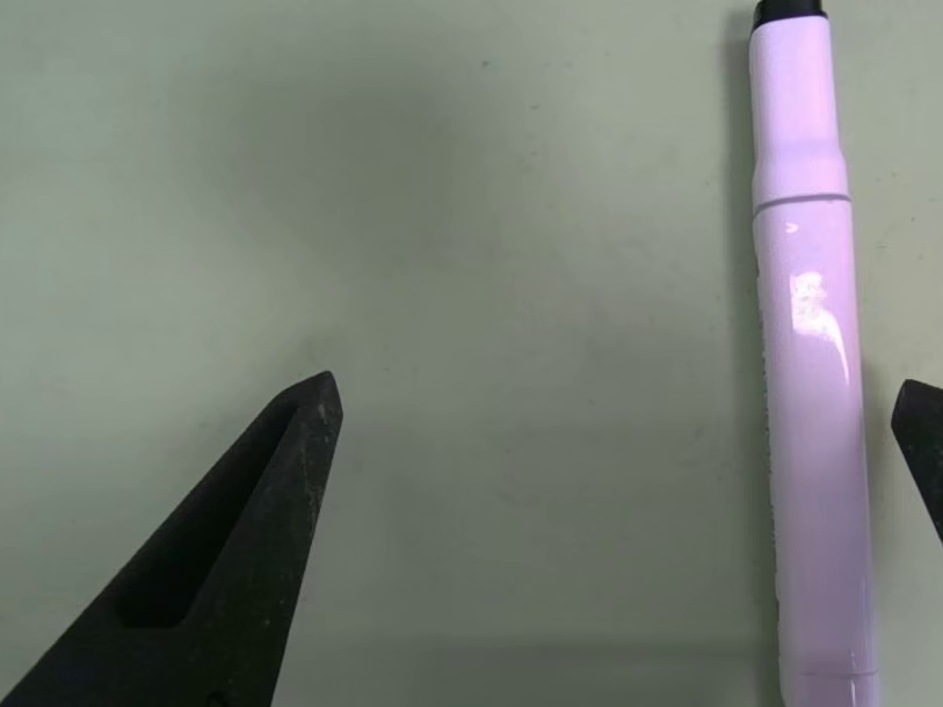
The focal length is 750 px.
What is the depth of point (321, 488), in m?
0.119
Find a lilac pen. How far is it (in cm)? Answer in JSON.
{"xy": [813, 464], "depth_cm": 12.5}
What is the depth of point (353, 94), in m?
0.149
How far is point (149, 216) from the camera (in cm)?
15.3
